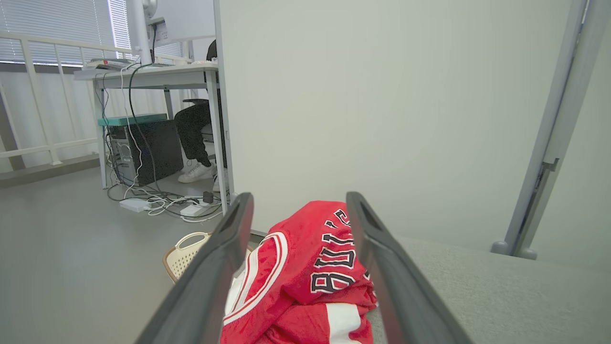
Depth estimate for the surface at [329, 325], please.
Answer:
220 millimetres
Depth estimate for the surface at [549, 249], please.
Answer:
601 millimetres
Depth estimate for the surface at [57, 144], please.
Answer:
1883 millimetres
